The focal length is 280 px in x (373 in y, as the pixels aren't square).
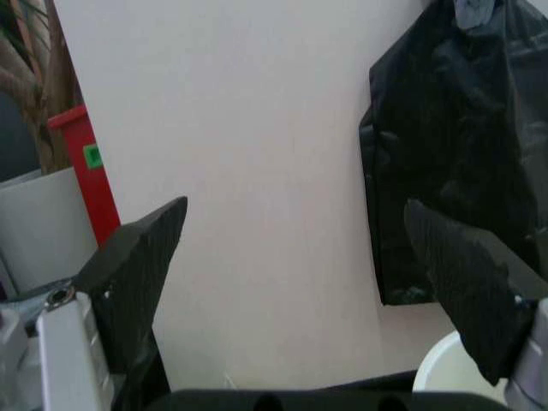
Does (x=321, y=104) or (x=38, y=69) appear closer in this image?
(x=321, y=104)

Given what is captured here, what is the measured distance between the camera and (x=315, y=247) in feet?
1.680

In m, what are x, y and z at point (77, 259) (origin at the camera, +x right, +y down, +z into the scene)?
(-0.523, 0.104, 0.735)

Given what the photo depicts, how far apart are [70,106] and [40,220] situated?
258mm

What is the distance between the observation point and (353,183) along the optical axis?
18.95 inches

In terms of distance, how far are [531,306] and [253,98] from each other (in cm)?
42.7

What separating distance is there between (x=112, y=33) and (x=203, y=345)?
1.502 feet

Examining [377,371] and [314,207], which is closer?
[314,207]

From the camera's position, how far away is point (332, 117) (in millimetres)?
458

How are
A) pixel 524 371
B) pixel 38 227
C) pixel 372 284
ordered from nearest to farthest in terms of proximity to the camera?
1. pixel 524 371
2. pixel 372 284
3. pixel 38 227

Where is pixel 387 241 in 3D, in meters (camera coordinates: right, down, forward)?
(0.193, 0.044, 0.465)

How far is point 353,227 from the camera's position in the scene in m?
0.499

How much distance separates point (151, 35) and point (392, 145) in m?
0.402

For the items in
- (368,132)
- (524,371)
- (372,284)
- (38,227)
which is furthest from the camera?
(38,227)

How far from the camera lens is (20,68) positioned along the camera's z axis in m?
0.782

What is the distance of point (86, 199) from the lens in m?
0.667

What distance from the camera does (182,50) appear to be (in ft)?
1.454

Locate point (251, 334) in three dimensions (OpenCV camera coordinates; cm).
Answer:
(-4.3, 19.3, 56.2)

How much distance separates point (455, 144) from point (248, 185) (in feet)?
1.064

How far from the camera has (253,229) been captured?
50.9cm

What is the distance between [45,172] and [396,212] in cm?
95.5

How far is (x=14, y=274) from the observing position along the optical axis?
761mm

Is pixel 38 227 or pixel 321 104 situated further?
pixel 38 227
